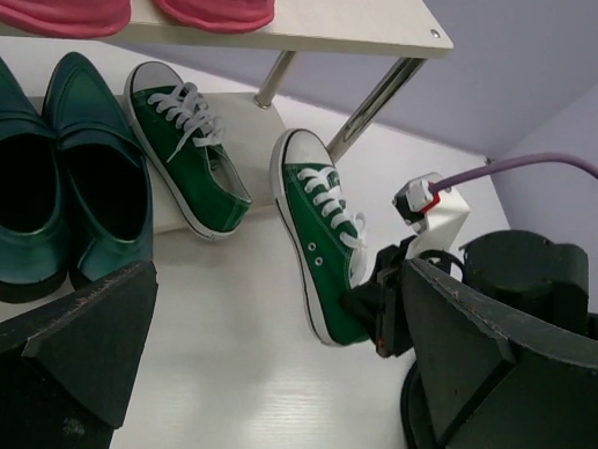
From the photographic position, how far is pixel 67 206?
386mm

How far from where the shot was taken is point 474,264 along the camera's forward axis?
289 millimetres

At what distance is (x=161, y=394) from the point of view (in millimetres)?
493

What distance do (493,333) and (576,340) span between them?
0.01 m

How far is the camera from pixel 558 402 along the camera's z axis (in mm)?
63

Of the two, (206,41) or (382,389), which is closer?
(206,41)

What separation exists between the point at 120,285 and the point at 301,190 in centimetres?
38.8

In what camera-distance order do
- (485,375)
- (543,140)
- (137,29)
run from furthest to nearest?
1. (543,140)
2. (137,29)
3. (485,375)

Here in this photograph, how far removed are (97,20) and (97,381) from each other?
0.18 metres

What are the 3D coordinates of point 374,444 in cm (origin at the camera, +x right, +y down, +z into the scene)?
(9.6, 28.2, 58.0)

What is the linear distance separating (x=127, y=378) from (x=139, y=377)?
40.6cm

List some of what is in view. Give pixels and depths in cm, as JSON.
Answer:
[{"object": "teal dress shoes", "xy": [28, 178], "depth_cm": 39.1}]

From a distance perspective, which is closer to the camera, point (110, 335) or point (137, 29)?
point (110, 335)

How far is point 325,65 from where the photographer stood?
790 mm

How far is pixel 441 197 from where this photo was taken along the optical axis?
0.35m

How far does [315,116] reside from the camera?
846 mm

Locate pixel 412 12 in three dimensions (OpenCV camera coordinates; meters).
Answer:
(0.112, -0.210, 0.443)

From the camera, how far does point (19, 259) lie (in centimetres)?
35.6
